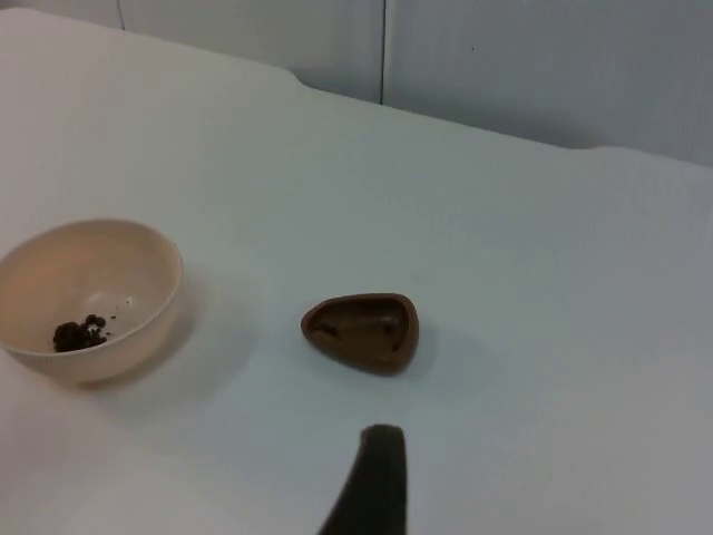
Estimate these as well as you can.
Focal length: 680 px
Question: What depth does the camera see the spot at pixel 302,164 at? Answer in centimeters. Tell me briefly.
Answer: From the lens, the spot at pixel 302,164 is about 75.0 cm away.

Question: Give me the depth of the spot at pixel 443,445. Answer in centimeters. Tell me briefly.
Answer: The spot at pixel 443,445 appears at a camera distance of 49.2 cm.

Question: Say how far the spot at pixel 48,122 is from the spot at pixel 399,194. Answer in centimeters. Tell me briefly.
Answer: From the spot at pixel 48,122 to the spot at pixel 399,194 it is 43.0 cm.

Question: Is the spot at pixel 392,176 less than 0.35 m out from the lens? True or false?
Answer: False.

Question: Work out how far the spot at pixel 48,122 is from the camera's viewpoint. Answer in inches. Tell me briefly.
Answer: The z-distance from the camera to the spot at pixel 48,122 is 31.8 in.

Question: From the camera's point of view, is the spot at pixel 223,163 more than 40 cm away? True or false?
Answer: True.

